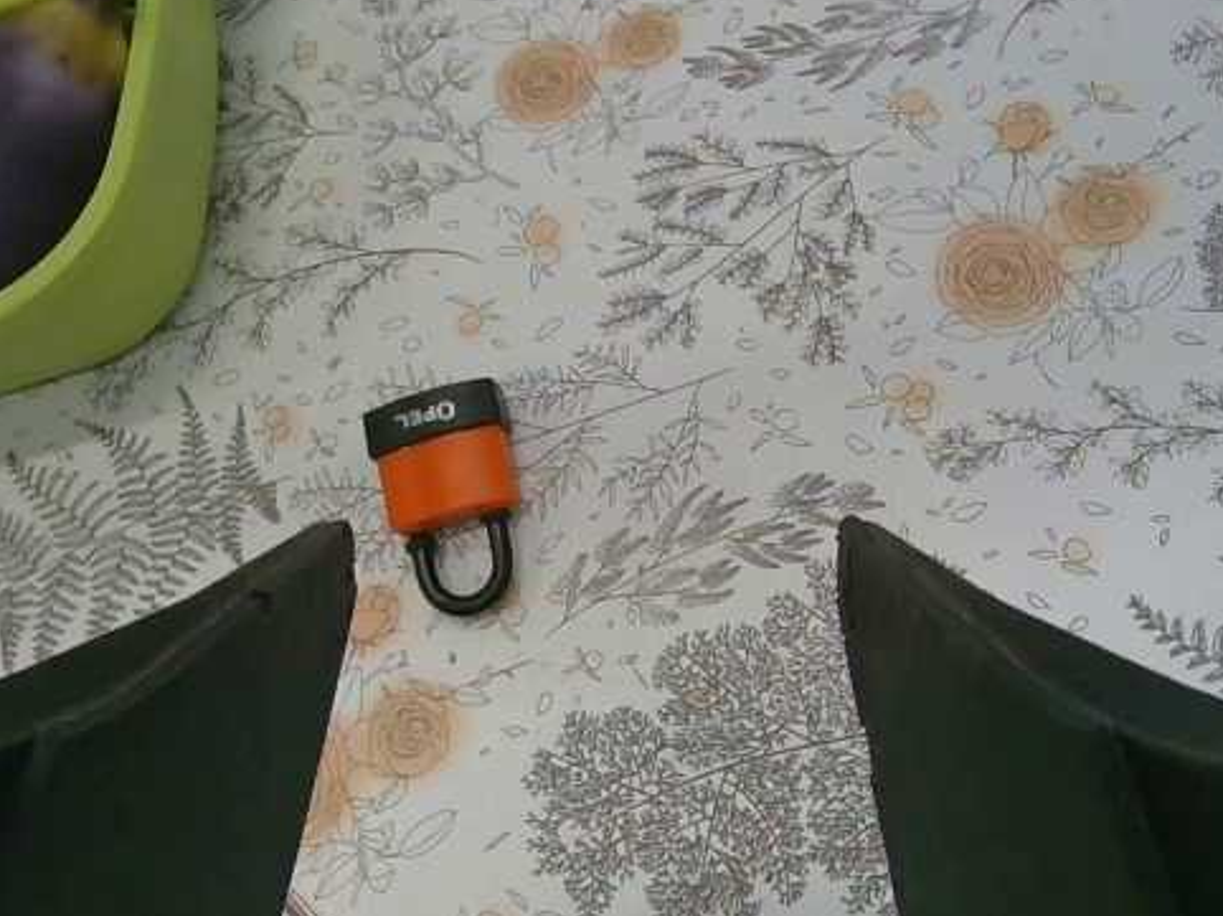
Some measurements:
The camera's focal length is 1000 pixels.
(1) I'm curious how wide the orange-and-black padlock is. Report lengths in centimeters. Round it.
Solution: 4
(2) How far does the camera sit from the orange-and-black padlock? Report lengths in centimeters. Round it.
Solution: 32
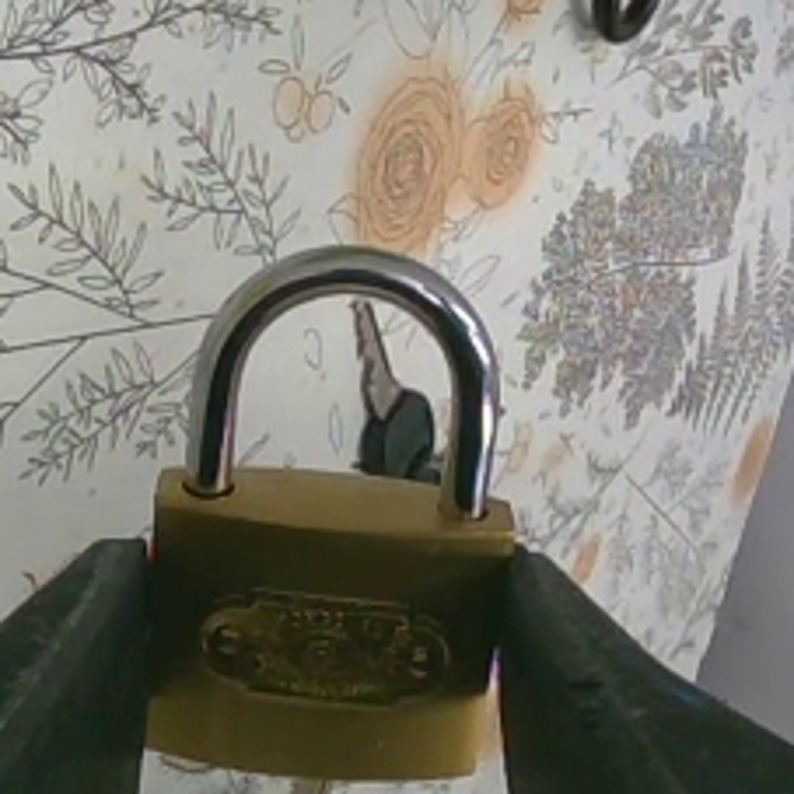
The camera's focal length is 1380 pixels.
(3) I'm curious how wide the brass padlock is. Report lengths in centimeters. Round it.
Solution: 4
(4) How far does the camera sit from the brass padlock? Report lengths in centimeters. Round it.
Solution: 14
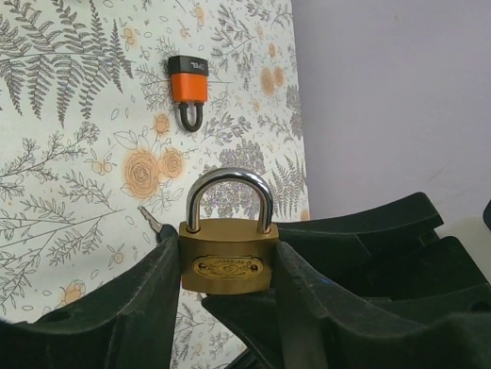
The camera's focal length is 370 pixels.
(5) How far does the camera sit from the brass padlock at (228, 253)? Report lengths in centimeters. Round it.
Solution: 14
